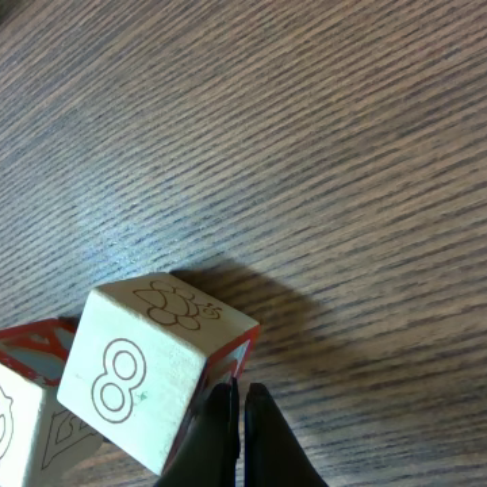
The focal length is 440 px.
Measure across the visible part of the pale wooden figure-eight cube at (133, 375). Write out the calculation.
Real size ≈ 3.8 cm
Edge pixels: (95, 427), (197, 289)
Apparent size = √((197 − 95)² + (427 − 289)²) = 172 px
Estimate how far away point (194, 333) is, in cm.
9.0
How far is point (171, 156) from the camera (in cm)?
11.9
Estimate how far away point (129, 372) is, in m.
0.089
